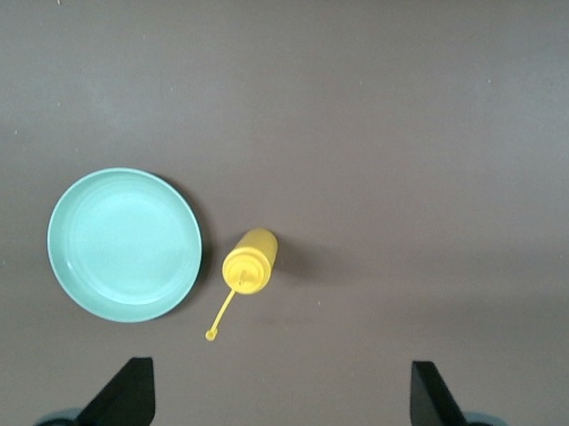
What's the range from the camera to the spot at x=71, y=194?
57.0 cm.
Distance of the spot at x=341, y=396 from camera < 100 cm? (Y/N)
Y.
Say whether the spot at x=464, y=380 is located less than 100 cm from the camera that shot this. (Y/N)
Y.
